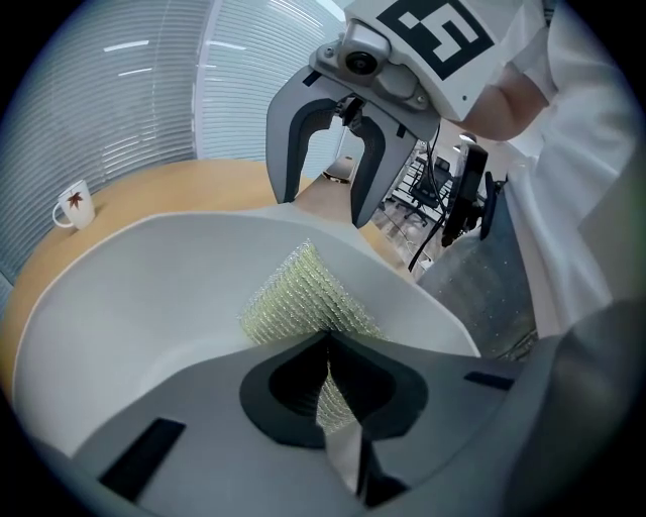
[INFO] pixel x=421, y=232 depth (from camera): 202.3 centimeters
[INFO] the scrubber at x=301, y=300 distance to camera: 11.5 centimeters
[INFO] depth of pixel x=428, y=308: 10.1 centimeters
